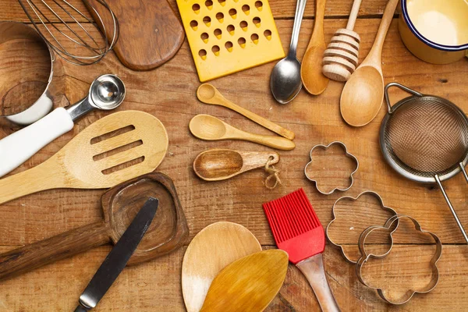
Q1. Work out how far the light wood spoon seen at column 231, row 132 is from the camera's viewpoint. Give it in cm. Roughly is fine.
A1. 74

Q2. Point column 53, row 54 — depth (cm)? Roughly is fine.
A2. 74

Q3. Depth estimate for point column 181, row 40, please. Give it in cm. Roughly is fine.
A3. 75

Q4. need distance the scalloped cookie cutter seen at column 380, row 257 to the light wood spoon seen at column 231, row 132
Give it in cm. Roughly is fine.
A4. 18

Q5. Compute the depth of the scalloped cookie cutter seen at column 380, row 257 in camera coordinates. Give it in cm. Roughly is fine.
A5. 73

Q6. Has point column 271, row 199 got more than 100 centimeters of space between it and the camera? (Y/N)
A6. N

